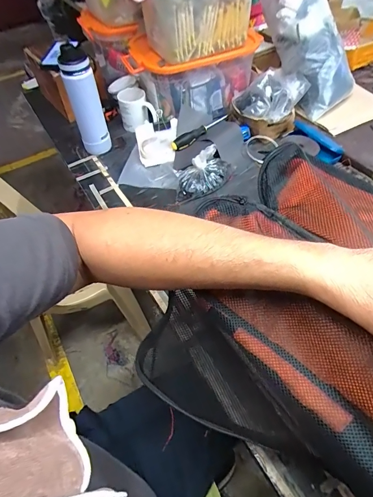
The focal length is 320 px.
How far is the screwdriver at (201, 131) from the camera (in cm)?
89.8
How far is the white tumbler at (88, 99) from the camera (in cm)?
83.0
